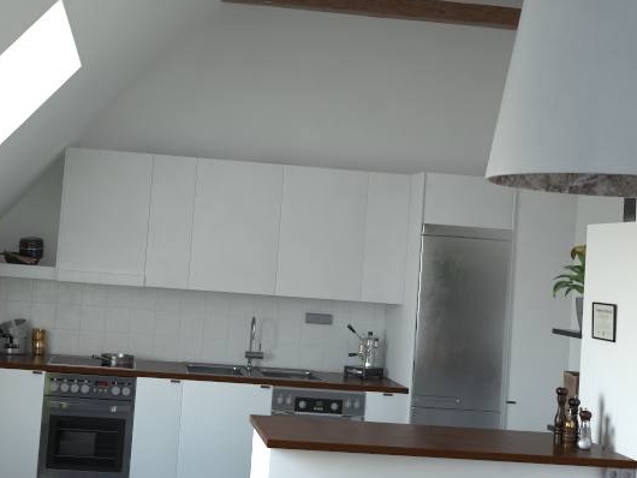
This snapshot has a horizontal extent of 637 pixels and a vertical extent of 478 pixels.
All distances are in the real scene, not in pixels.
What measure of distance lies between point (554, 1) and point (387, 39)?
17.6ft

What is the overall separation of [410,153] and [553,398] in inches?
79.6

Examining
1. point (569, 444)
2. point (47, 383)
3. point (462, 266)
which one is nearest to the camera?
point (569, 444)

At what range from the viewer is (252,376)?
708cm

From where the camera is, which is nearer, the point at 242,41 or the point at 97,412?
the point at 97,412

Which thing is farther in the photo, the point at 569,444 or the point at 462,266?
the point at 462,266

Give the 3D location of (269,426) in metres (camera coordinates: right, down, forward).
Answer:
(-0.23, 0.88, 5.04)

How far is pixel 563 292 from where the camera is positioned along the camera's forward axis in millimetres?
7389

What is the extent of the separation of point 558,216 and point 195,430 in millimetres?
2831

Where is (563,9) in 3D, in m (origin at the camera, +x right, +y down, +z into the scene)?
(0.60, -0.57, 2.67)

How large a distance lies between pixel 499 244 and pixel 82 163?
287cm

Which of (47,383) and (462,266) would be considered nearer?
(47,383)

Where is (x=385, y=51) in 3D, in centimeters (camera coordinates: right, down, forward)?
(50, -141, 797)

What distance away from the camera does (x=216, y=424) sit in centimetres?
698

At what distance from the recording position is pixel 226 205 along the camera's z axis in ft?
23.9

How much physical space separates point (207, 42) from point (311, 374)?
99.6 inches

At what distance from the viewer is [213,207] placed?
728cm

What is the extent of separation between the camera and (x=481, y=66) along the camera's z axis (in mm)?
8095

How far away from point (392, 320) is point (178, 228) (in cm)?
171

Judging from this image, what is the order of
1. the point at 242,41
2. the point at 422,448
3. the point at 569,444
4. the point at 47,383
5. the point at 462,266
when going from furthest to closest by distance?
the point at 242,41
the point at 462,266
the point at 47,383
the point at 569,444
the point at 422,448

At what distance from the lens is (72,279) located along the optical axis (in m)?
7.09

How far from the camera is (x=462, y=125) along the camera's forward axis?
26.5 ft

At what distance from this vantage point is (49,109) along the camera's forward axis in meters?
5.44
